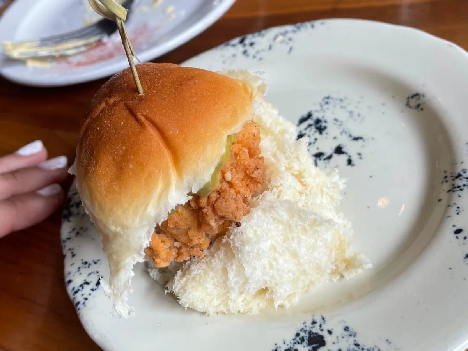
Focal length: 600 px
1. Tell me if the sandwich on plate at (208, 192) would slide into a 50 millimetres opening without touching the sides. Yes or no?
No.
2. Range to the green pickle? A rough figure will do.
About 212 millimetres.
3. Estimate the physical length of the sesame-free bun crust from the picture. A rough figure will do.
About 82 millimetres.
